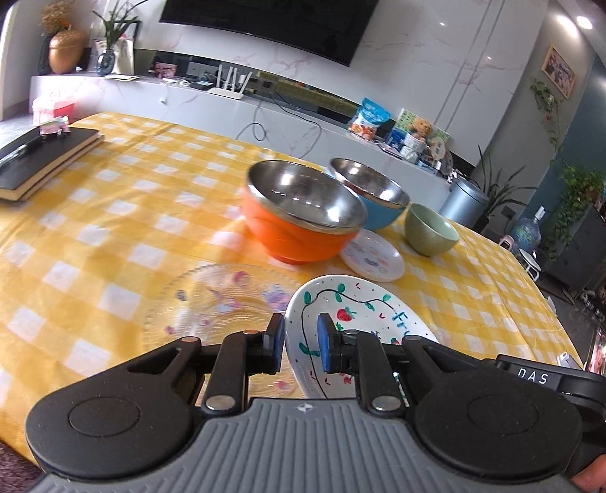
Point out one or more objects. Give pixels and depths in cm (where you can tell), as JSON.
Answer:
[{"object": "orange steel-lined bowl", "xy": [295, 235], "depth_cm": 22.2}, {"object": "green ceramic bowl", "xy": [430, 235], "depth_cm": 35.6}, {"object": "small white saucer", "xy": [372, 256], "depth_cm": 33.4}, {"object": "clear glass plate", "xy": [212, 302]}, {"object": "pen", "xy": [22, 149]}, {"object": "white fruit-painted plate", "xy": [359, 315], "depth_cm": 19.3}]

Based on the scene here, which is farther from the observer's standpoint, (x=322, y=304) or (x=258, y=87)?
(x=258, y=87)

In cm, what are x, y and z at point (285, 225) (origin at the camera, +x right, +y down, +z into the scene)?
(-1.4, -2.2, 21.7)

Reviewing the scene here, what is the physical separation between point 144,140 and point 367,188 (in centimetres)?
35.8

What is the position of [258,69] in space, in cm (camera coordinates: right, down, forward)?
(-25.8, -104.7, 135.0)

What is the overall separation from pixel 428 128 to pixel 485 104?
0.529 metres

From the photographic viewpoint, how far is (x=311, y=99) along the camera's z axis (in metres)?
1.490

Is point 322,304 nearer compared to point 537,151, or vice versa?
point 322,304

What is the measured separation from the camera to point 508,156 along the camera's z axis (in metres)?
1.595

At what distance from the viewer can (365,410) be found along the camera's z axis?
0.058 metres

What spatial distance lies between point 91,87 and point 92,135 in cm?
148.5

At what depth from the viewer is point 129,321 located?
162mm

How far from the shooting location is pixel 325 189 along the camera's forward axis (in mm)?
300

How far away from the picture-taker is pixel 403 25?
114.9 centimetres

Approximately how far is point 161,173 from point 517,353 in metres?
0.535

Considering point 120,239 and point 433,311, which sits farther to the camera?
point 433,311

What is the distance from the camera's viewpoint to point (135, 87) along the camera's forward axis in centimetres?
114.6

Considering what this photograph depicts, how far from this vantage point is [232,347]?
8.8 cm
